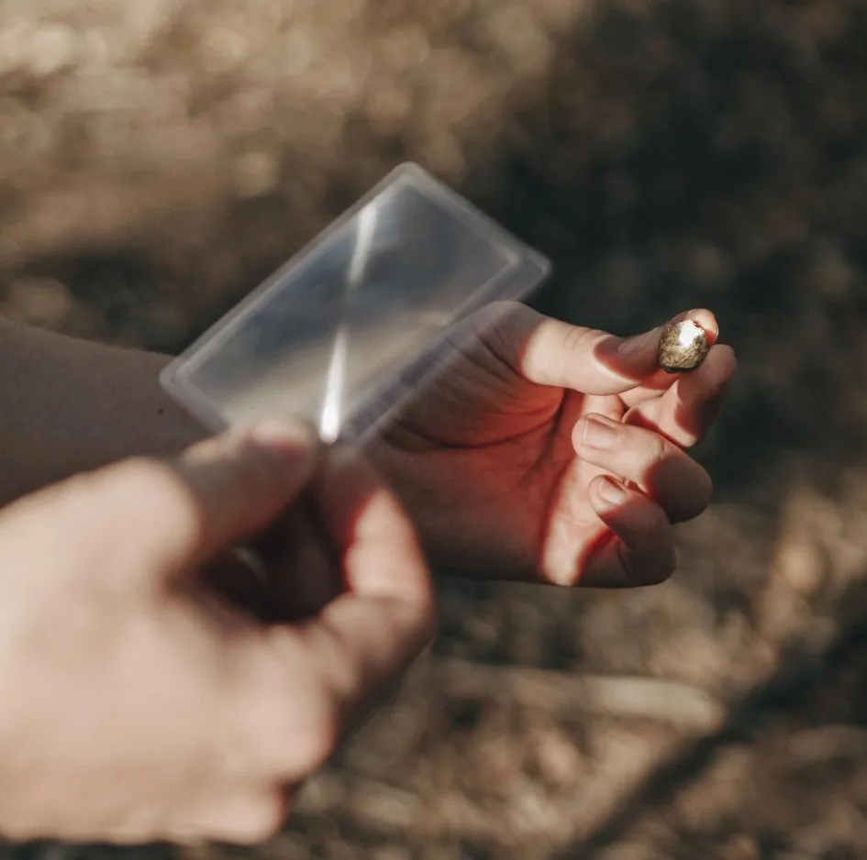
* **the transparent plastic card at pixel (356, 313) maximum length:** 3 inches
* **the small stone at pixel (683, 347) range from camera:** 14 inches
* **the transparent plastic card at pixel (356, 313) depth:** 15 inches
